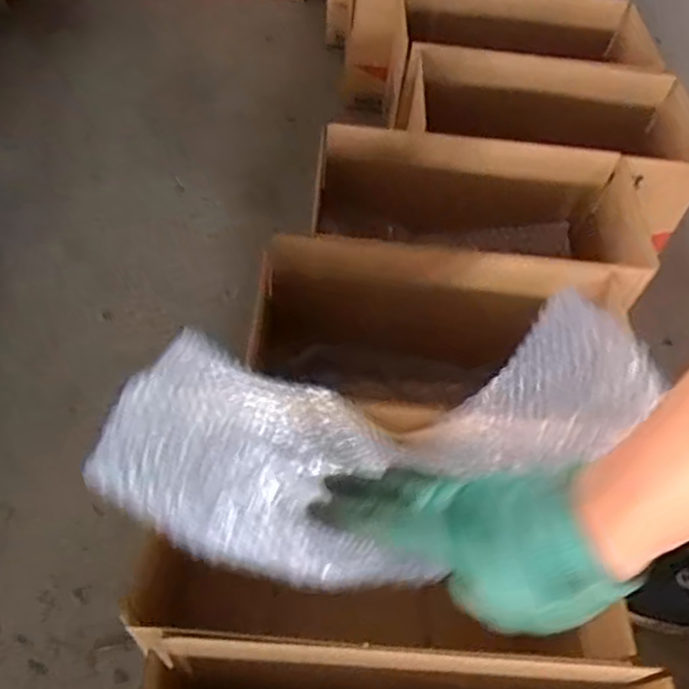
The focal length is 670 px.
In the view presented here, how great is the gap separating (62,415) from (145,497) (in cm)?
42.1

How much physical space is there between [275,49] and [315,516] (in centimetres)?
94.6

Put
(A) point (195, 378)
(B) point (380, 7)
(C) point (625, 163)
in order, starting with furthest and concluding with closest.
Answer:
(B) point (380, 7) → (C) point (625, 163) → (A) point (195, 378)

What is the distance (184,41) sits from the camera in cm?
106.3

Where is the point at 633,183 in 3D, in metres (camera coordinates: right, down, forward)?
(0.334, -0.186, 0.772)

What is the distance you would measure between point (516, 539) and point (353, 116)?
2.975 ft

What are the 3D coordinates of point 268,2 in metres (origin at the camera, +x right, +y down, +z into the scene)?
(-0.137, -0.616, 1.203)

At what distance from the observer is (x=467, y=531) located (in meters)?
0.334

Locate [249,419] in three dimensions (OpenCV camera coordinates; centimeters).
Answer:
(-6.9, 5.5, 48.9)

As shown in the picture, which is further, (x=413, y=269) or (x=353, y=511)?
(x=413, y=269)

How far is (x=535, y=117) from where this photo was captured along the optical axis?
0.857 metres

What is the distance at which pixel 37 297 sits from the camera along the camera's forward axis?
0.736 meters

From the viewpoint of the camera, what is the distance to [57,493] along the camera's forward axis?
27.01 inches

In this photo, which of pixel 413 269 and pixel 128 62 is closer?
pixel 413 269

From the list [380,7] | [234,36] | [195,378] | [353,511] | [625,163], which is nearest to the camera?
[353,511]

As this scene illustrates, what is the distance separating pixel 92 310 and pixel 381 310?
33.4cm

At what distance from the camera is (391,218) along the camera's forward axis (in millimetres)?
825

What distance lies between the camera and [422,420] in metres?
0.548

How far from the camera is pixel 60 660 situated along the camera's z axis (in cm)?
60.8

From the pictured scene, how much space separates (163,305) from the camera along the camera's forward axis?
0.815 m

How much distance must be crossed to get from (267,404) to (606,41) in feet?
2.618

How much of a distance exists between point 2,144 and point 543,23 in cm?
85.8
